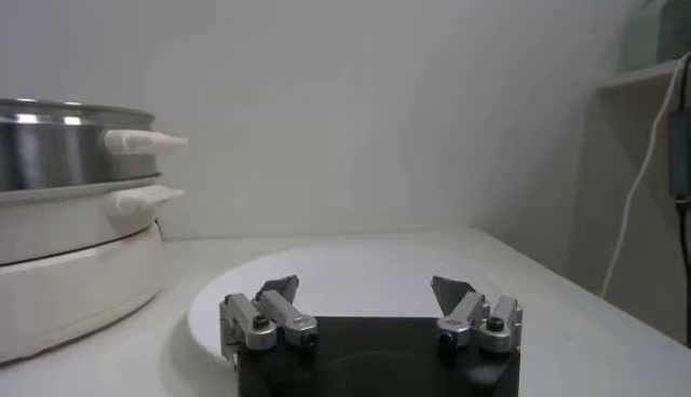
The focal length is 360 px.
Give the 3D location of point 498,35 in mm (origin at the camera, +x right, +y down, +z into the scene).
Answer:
(274, -309, 656)

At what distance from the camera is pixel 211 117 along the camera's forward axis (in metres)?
0.693

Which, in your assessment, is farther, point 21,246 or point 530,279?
point 530,279

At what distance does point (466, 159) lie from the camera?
698 millimetres

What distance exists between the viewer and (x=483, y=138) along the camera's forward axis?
2.265ft

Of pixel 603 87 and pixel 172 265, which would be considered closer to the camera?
pixel 172 265

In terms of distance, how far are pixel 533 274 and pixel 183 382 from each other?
0.409 meters

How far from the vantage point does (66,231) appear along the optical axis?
32.1cm

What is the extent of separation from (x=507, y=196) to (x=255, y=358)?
2.224 ft

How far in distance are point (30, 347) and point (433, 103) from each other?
2.142 ft

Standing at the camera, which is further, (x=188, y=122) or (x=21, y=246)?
(x=188, y=122)

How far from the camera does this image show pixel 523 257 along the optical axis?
0.527 m

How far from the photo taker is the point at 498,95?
67.6 centimetres

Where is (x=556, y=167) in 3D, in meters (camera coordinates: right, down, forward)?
(0.408, -0.069, 0.702)

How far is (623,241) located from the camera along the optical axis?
2.368 feet

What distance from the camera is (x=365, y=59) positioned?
666mm

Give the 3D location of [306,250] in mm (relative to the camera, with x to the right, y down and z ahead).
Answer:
(-62, 68, 508)

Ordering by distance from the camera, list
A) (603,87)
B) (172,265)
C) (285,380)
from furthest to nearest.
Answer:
(603,87)
(172,265)
(285,380)

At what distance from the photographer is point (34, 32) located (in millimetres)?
666

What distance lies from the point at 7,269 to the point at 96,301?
0.074m

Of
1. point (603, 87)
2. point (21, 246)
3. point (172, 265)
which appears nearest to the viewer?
point (21, 246)

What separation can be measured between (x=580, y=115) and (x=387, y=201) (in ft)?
1.331

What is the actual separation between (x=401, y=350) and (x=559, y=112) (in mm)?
700
